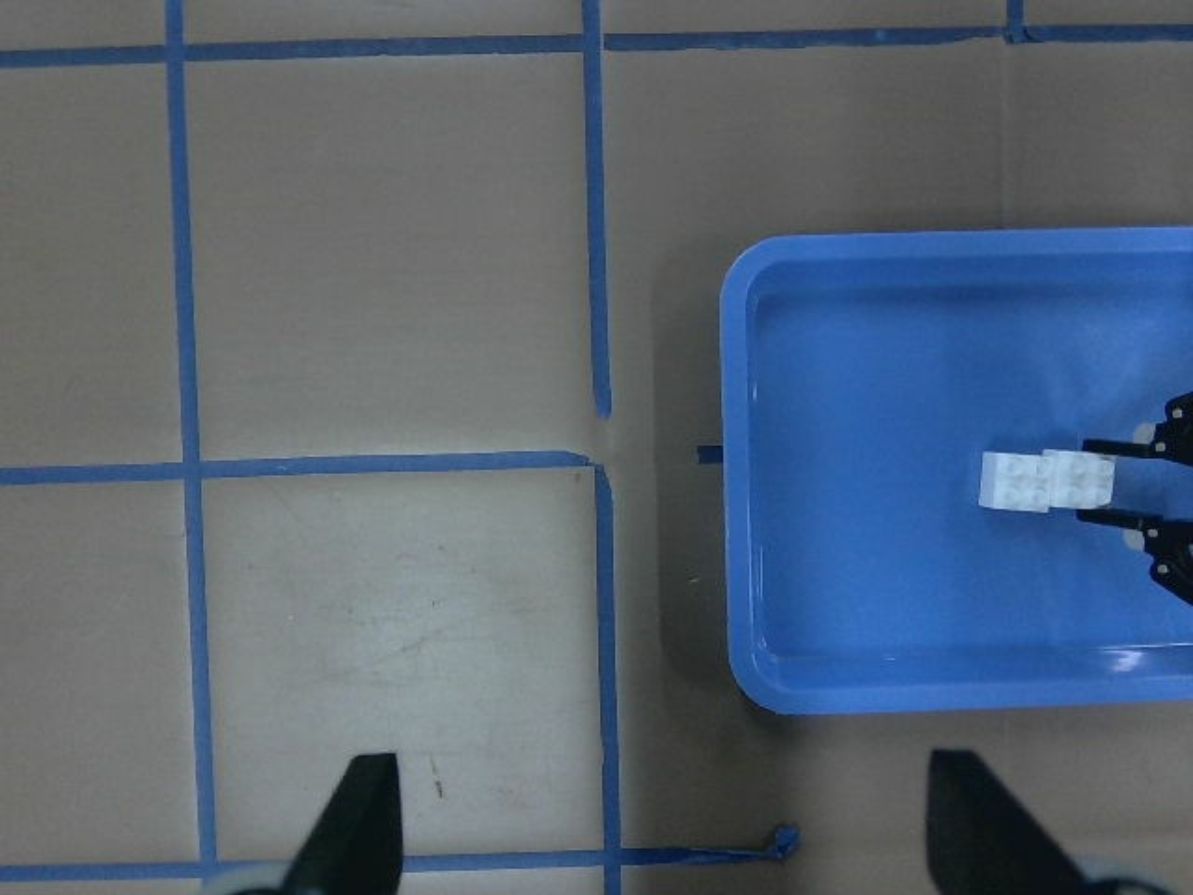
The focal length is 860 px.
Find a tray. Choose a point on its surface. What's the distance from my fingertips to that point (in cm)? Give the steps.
Where the fingertips would meet: pixel (668, 761), depth ≈ 16.0 cm
Tray: pixel (839, 560), depth ≈ 51.0 cm
Ahead = object depth - fingertip depth = 51.0 - 16.0 = 35.0 cm
Right of the fingertips ≈ 12.8 cm
Down from the fingertips ≈ 0.7 cm
Total distance = √(ahead² + right² + down²) = √(35.0² + 12.8² + 0.7²) = 37.3 cm
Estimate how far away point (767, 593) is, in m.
0.510
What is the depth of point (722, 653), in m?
0.513
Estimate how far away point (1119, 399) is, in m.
0.509
